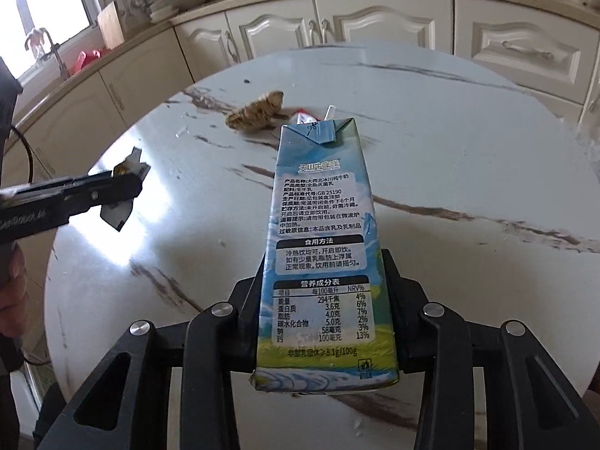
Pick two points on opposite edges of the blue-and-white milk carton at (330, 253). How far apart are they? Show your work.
Physical size ≈ 3.7 cm
Edge pixels: (263, 259), (381, 250)
Size in the image = √((381 − 263)² + (259 − 250)²) = 118 px
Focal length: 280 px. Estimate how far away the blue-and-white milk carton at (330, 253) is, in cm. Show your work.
Distance from the camera = focal length × physical size ÷ size in the image = 280 × 3.7 ÷ 118 = 8.8 cm
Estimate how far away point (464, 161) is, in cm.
20.0
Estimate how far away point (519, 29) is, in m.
0.505
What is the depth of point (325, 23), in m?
0.779
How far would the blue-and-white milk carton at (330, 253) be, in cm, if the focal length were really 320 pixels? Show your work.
Distance from the camera = focal length × physical size ÷ size in the image = 320 × 3.7 ÷ 118 = 10.0 cm
